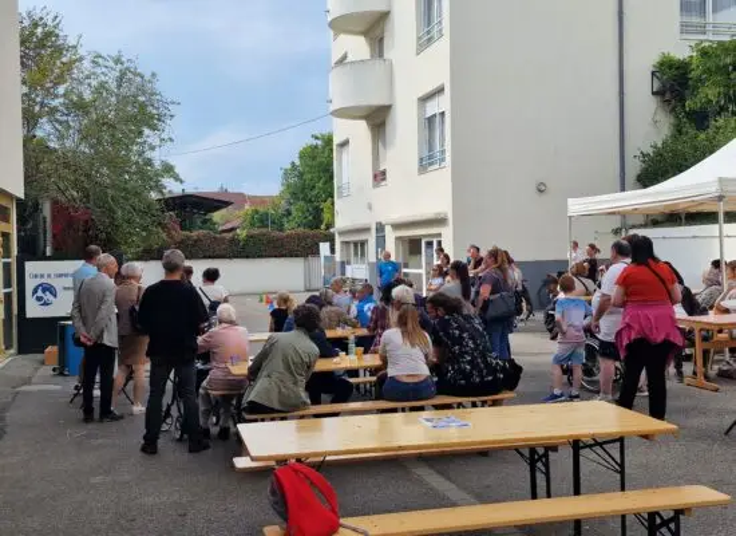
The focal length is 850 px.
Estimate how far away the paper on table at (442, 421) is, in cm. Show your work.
Opposite edges: (421, 423), (469, 421)
Physical span ≈ 29.9 cm
Span in pixels = √((469 - 421)² + (423 - 421)²) = 48 px
Distance = focal length × physical span / span in pixels = 850 × 29.9 / 48 = 529.5 cm
